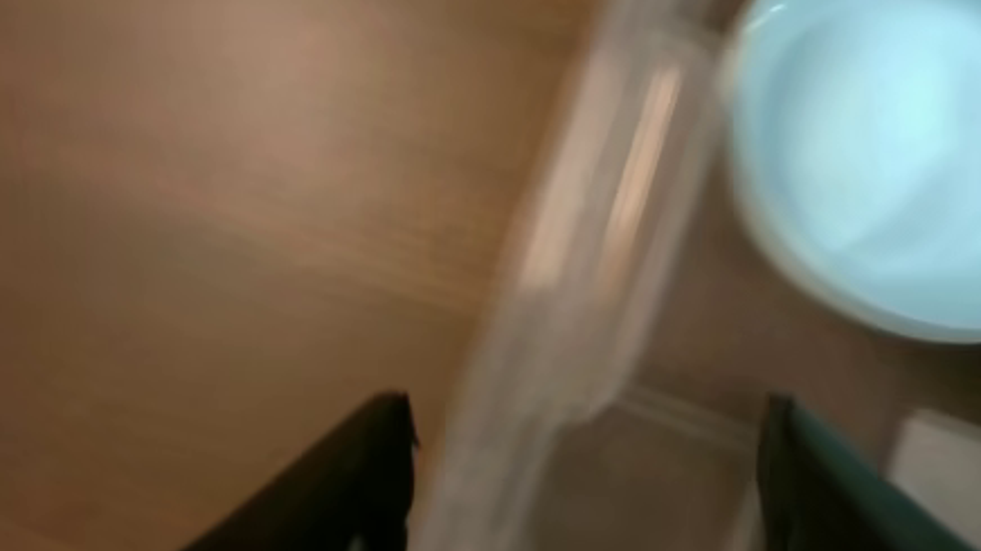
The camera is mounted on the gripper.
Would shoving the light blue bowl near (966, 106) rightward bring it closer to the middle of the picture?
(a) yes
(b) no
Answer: b
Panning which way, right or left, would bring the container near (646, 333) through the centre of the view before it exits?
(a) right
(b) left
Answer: a
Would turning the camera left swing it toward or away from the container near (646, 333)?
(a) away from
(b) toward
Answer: a
